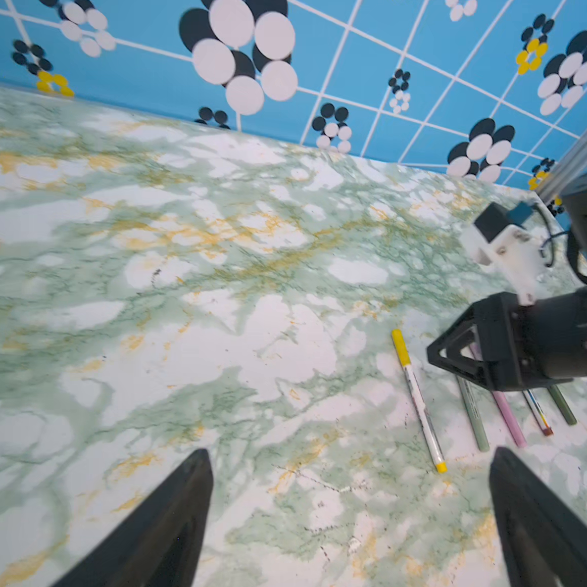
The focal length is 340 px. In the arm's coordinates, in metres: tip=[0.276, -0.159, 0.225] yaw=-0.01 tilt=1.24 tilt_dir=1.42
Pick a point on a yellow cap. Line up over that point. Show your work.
Yellow cap: pixel (397, 333)
Going straight down, the gripper lands at: (232, 550)
Gap right in the image ≈ 0.143 m
Gap up in the image ≈ 0.190 m
Image right, in the arm's axes = (cos(yaw), sin(yaw)) = (cos(-0.01), sin(-0.01)) = (1.000, -0.010)
Image up, in the arm's axes = (-sin(yaw), cos(yaw)) = (0.010, 1.000)
Move = gap right × image right + gap up × image up = 0.143 × (1.000, -0.010) + 0.190 × (0.010, 1.000) = (0.145, 0.189) m
Target = tip + move = (0.276, -0.159) + (0.145, 0.189) = (0.421, 0.030) m
Length of the move = √(0.145² + 0.189²) = 0.238 m
Lined up before moving (within 0.02 m)? 0.238 ≥ 0.02, so no
